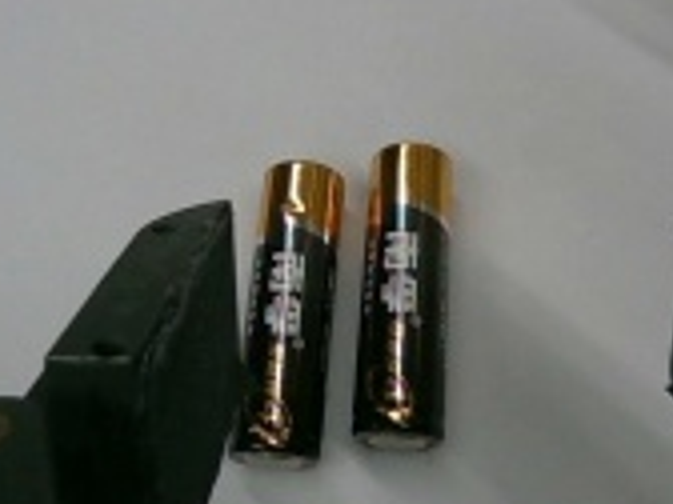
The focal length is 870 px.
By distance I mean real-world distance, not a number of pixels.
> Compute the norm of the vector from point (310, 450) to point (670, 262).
6.8 centimeters
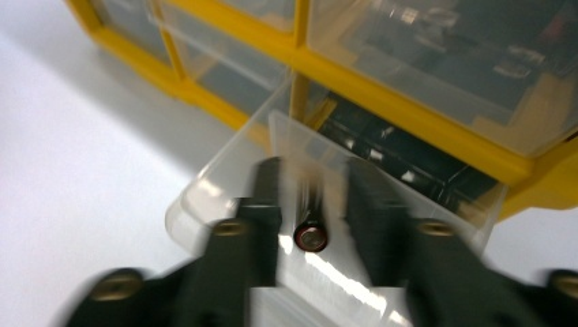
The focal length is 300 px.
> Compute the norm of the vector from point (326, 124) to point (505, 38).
14.9 centimeters
